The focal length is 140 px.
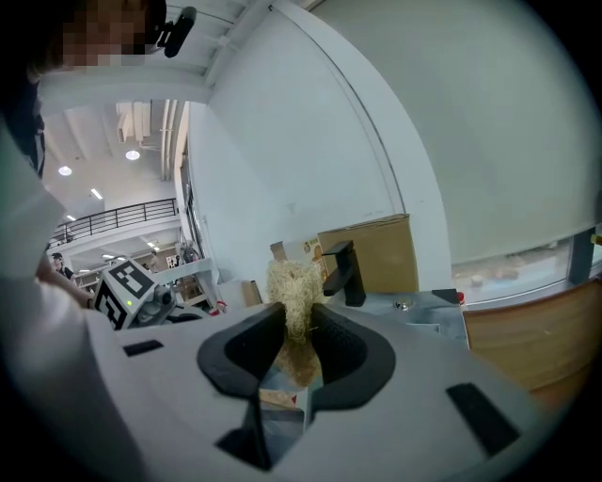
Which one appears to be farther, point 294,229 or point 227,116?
point 227,116

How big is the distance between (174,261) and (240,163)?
5755 millimetres

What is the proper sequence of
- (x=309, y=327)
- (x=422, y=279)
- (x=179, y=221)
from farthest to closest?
(x=179, y=221) → (x=422, y=279) → (x=309, y=327)

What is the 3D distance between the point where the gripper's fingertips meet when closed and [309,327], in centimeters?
2.3

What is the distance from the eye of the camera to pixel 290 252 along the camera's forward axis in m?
0.397

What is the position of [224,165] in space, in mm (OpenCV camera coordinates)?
(-609, -568, 978)

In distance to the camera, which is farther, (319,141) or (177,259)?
(177,259)

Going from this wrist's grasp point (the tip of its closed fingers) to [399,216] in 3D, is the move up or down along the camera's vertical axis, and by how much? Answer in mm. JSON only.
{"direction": "up", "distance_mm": 106}

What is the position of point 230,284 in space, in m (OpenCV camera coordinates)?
(-0.576, 0.393, 1.064)

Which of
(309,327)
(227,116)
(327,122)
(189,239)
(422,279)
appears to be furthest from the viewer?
(189,239)

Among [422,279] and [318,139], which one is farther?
[318,139]

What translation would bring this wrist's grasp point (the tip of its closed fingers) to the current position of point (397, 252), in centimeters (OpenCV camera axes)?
(25.9, -1.1, 22.4)

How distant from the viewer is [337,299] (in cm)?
39.9

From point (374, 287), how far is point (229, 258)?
1.245 m

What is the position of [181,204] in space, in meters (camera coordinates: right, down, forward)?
(-4.552, -1.217, 4.382)

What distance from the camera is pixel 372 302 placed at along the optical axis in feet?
1.087

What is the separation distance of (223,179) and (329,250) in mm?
1104

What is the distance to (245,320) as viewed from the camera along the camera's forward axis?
0.225 feet

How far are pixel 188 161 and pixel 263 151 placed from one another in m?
2.281

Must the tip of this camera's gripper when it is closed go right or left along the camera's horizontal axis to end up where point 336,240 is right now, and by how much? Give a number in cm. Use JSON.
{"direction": "right", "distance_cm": 12.0}

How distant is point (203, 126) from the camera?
125.6cm

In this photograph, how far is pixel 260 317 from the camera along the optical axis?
0.245ft

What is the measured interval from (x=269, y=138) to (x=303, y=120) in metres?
0.216

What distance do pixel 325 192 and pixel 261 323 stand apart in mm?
467

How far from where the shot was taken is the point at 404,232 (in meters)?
0.310

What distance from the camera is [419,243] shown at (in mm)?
300

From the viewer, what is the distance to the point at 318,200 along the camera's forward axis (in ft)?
1.663
